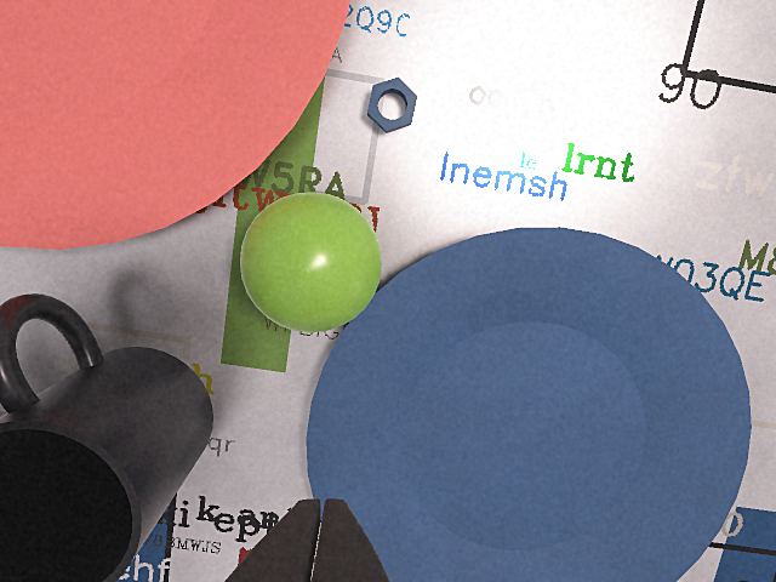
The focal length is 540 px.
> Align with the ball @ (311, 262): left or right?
left
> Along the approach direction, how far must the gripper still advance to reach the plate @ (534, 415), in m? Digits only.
0.155
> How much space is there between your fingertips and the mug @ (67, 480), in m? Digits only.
0.198
